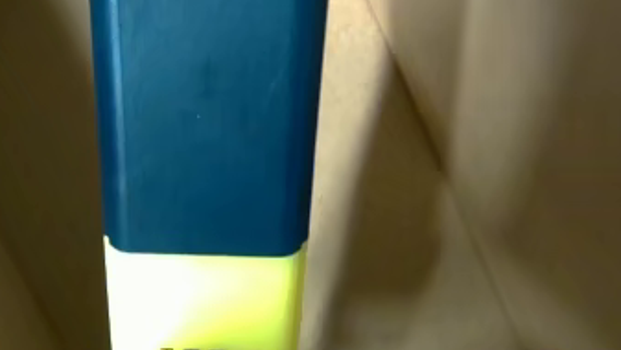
Which one is closer up, point (310, 122) or point (323, 291)?
Answer:
Point (310, 122) sits closer.
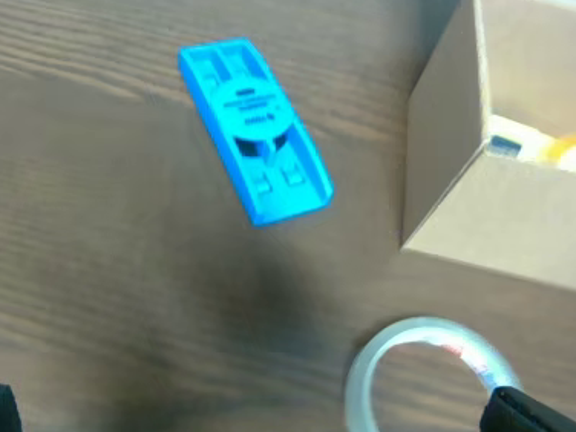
Which one is closer up, point (405, 423) or point (517, 262)?
Answer:
Point (405, 423) sits closer.
